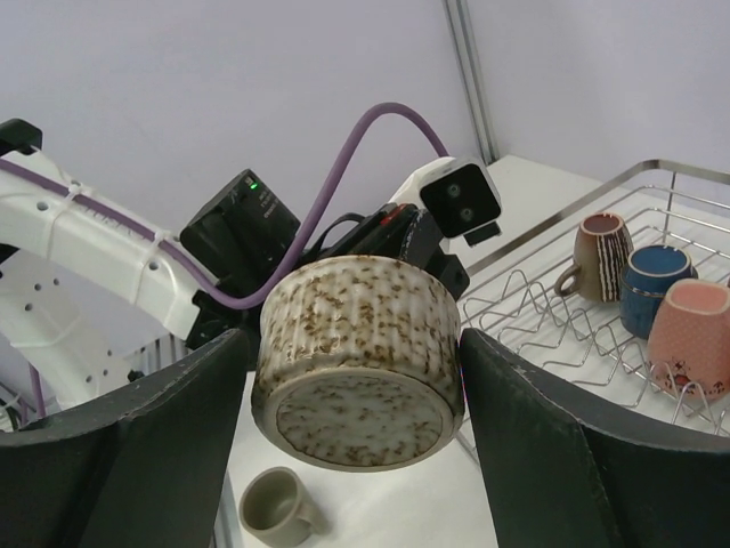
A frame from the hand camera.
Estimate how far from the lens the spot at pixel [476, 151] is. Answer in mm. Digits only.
948

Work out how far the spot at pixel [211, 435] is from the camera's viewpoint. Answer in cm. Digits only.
11.2

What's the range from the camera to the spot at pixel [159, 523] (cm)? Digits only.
8.4

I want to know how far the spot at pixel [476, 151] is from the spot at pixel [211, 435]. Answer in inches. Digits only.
36.7

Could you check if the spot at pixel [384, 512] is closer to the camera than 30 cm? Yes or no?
no

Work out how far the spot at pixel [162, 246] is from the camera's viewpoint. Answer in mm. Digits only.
336

